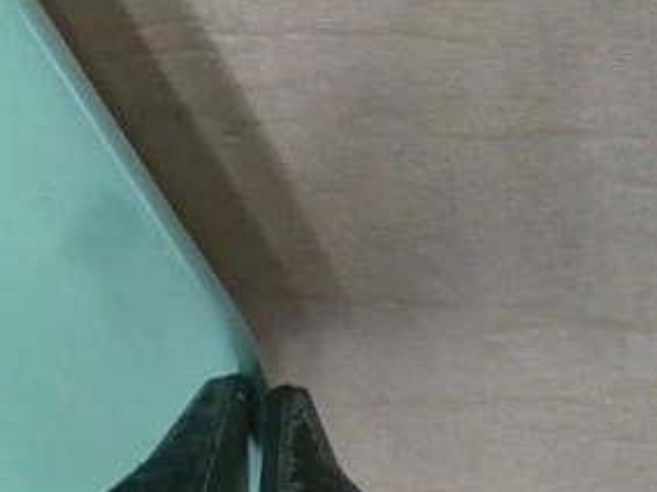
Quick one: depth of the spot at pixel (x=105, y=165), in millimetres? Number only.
150

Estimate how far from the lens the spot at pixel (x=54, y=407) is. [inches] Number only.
6.9

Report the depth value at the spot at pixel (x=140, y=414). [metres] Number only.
0.174

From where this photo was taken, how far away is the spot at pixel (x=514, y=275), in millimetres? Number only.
153

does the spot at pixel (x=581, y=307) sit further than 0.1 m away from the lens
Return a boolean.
true

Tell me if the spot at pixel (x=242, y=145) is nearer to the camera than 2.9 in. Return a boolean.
false

